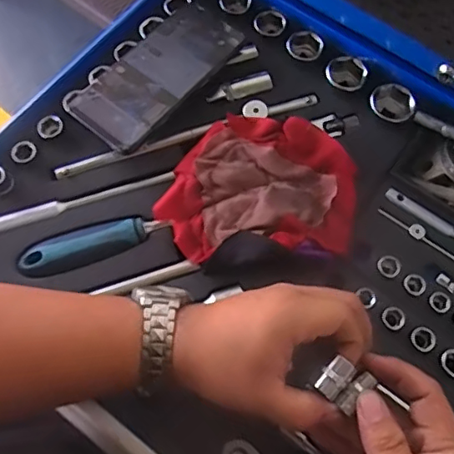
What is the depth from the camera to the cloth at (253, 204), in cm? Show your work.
Edge pixels: (151, 209), (355, 209)
Actual span across the line of sight ≈ 17.4 cm
Apparent span = 355 - 151 = 204 px
Focal length ≈ 550 px
Distance = focal length × actual span / apparent span = 550 × 17.4 / 204 = 46.9 cm
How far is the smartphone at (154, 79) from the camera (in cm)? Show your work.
Edge pixels: (92, 133), (218, 14)
Actual span across the line of sight ≈ 16.0 cm
Apparent span = √((218 - 92)² + (133 - 14)²) = 173 px
Distance = focal length × actual span / apparent span = 550 × 16.0 / 173 = 50.9 cm
